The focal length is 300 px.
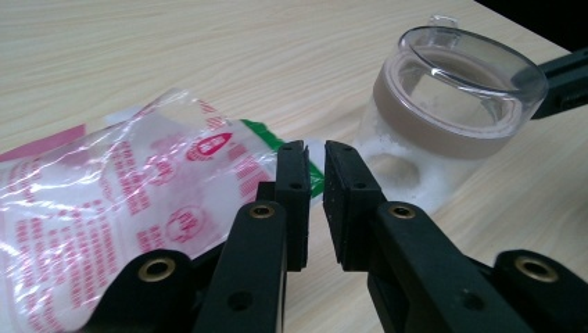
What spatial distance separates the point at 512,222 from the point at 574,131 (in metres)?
0.165

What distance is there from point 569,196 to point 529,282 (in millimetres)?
278

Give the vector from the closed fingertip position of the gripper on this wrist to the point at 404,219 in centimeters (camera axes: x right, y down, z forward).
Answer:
(1.6, 1.1, -4.1)

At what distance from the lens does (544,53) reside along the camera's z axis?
0.404m

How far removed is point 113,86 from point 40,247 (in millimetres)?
174

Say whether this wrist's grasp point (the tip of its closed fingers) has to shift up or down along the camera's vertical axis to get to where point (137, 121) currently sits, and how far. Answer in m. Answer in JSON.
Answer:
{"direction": "up", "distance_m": 0.027}

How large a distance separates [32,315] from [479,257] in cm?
25.3

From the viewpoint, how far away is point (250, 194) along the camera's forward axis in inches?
6.01

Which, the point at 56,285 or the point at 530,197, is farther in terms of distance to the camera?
the point at 530,197

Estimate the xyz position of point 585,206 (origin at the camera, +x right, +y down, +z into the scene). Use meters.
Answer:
(0.243, 0.033, 0.249)

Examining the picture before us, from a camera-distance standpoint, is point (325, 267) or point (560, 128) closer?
point (325, 267)

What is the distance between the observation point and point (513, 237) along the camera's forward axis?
0.728ft

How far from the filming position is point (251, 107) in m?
0.272

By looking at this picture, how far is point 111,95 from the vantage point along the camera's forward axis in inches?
10.24

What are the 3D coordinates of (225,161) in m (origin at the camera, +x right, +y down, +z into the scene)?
(-0.039, -0.003, 0.169)

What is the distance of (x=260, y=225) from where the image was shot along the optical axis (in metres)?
0.069

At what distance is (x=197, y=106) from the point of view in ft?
0.612

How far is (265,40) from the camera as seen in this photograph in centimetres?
34.0

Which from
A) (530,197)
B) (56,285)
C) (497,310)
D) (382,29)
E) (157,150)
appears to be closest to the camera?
(497,310)

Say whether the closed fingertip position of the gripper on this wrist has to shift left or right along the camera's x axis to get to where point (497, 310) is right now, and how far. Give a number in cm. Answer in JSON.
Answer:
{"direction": "right", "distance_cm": 2.1}

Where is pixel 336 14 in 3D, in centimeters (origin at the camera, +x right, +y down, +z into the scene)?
(5.6, -20.2, 39.8)

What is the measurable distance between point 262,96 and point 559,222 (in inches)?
10.51

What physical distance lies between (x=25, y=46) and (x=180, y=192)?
0.858 feet

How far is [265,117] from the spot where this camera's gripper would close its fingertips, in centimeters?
16.5

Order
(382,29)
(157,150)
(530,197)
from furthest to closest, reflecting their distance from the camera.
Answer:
1. (382,29)
2. (530,197)
3. (157,150)

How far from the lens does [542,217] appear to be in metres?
0.237
